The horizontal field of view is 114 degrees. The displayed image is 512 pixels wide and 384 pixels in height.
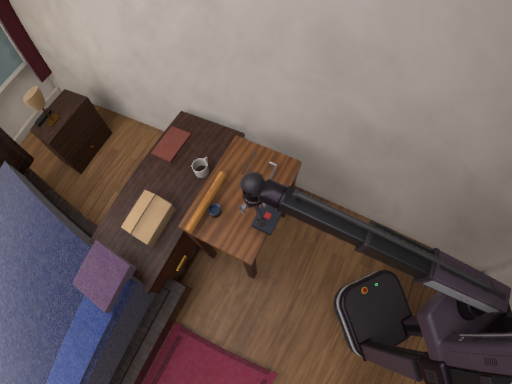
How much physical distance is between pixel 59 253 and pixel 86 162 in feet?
4.300

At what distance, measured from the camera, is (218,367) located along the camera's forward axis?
1533 mm

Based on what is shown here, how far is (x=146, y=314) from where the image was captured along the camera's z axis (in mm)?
1421

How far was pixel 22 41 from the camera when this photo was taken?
1.761m

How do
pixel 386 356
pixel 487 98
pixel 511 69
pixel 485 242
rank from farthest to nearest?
pixel 485 242 > pixel 386 356 > pixel 487 98 > pixel 511 69

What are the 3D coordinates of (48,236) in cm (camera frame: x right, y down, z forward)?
(-139.0, 29.8, 130.5)

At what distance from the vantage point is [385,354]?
3.362 feet

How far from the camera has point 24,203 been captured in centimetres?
140.7

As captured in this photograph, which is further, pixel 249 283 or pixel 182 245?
pixel 249 283

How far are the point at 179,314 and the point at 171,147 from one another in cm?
122.7

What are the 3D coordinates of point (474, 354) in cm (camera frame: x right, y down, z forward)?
(63.8, 47.4, 44.3)

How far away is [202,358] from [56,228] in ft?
4.474

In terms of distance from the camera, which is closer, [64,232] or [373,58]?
[373,58]

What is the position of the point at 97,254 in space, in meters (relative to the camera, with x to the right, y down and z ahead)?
(-0.868, 0.342, 1.190)

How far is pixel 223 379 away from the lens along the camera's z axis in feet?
4.895

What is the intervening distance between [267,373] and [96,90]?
3.151 meters

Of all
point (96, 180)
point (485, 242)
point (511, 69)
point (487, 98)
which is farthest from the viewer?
point (96, 180)

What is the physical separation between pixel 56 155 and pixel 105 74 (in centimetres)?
106.8

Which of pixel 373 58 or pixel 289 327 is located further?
pixel 289 327

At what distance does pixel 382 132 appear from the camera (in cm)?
119.9

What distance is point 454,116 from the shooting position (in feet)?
2.851

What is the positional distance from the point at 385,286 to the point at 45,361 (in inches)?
90.77

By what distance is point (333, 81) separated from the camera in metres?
1.091
